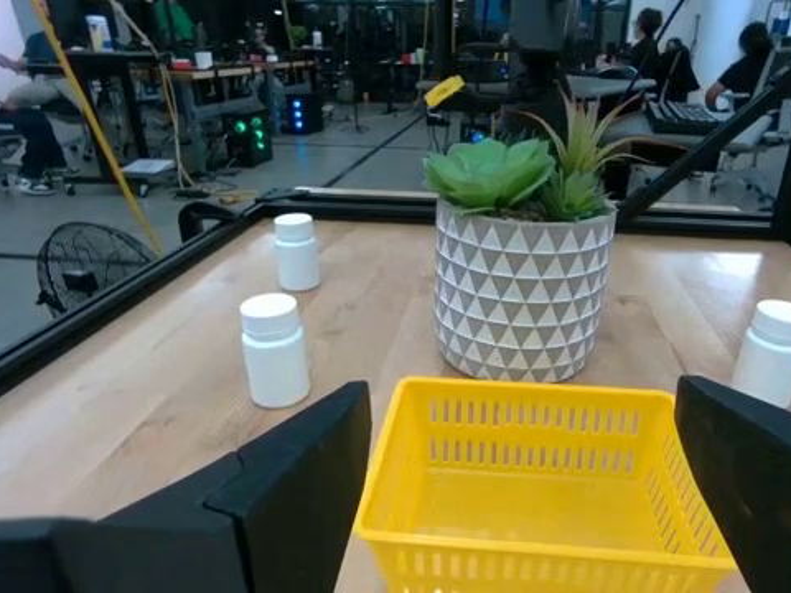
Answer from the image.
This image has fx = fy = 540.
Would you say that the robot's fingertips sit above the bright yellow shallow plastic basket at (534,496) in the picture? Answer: yes
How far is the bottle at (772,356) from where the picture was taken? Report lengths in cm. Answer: 35.6 centimetres
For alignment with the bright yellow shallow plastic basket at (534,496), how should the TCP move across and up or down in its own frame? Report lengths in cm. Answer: right: 2.5 centimetres, then down: 14.6 centimetres
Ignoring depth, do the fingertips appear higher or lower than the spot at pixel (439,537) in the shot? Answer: higher
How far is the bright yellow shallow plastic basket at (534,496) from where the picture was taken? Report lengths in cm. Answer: 29.5 centimetres
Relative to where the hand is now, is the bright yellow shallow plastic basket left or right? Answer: right
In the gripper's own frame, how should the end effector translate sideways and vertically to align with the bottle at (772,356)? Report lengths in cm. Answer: right: 19.1 centimetres, then down: 9.9 centimetres
